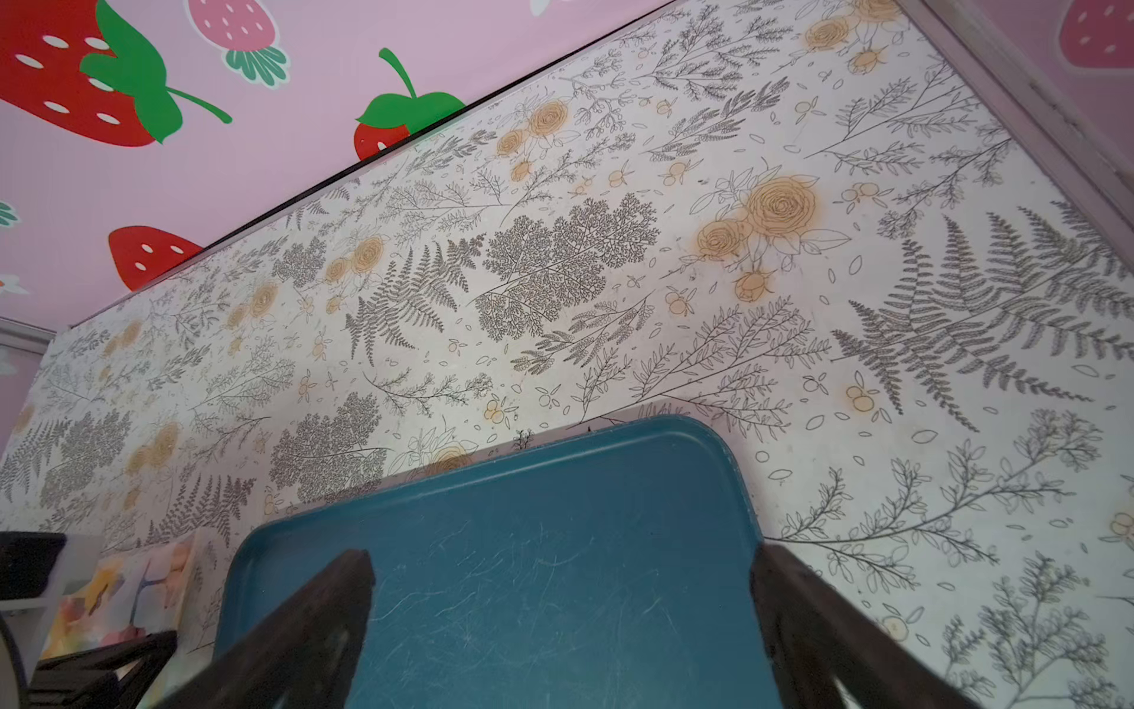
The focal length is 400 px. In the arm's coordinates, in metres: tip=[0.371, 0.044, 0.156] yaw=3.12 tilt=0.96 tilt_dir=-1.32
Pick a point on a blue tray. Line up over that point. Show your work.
Blue tray: pixel (561, 562)
Going straight down, the gripper lands at: (654, 561)
Offset right in the image: about -0.053 m
Offset up in the image: about -0.001 m
Image right, in the arm's axes = (cos(yaw), sin(yaw)) = (cos(3.12), sin(3.12)) = (-1.000, 0.022)
Image up, in the arm's axes = (-sin(yaw), cos(yaw)) = (-0.022, -1.000)
Move = offset right * image right + offset up * image up = -0.053 * (-1.000, 0.022) + (-0.001) * (-0.022, -1.000) = (0.053, 0.000) m
Goal = tip + move = (0.371, 0.044) + (0.053, 0.000) = (0.424, 0.044) m
Distance to move = sqrt(0.053^2 + 0.000^2) = 0.053 m
Lined up to begin with (within 0.02 m)? 0.053 >= 0.02, so no
